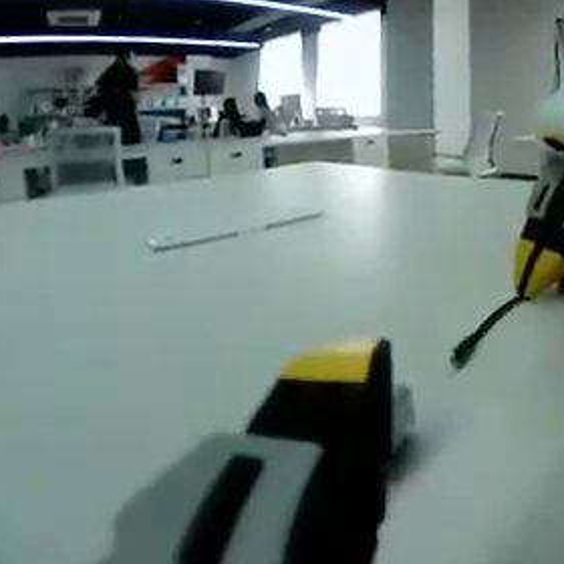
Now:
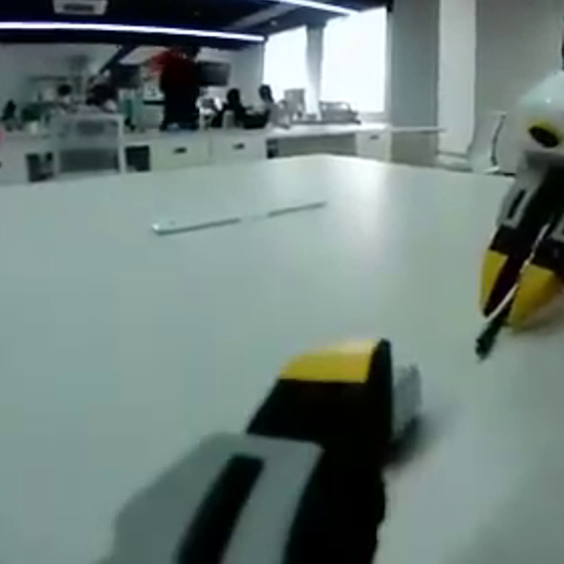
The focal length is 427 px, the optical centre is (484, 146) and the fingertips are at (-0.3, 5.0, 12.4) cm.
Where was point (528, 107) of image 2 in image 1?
[541, 118]
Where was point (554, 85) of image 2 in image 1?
[563, 96]
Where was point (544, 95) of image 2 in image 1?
[554, 106]
